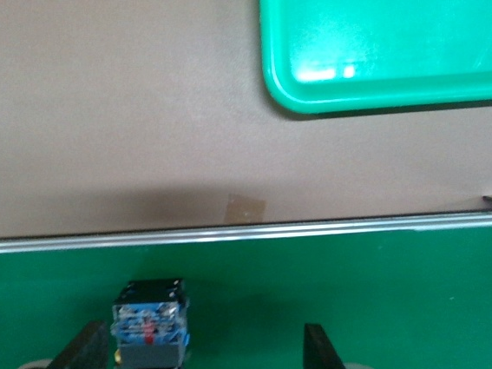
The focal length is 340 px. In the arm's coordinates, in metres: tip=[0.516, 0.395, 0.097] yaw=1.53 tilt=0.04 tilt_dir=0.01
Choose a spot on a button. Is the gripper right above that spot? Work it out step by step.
Button: pixel (150, 334)
Where the gripper would land: (211, 302)
Error right in the picture ≈ -0.029 m
Error up in the picture ≈ -0.002 m
Picture right, in the arm's axes = (cos(yaw), sin(yaw)) = (cos(1.53), sin(1.53)) = (0.041, 0.999)
Picture up, in the arm's axes = (-sin(yaw), cos(yaw)) = (-0.999, 0.041)
Move = error right * picture right + error up * picture up = -0.029 * (0.041, 0.999) + (-0.002) * (-0.999, 0.041) = (0.001, -0.029) m
Goal = tip + move = (0.516, 0.395) + (0.001, -0.029) = (0.517, 0.366) m
Distance to move = sqrt(0.001^2 + (-0.029)^2) = 0.029 m
Lined up (within 0.02 m)? 0.029 >= 0.02, so no
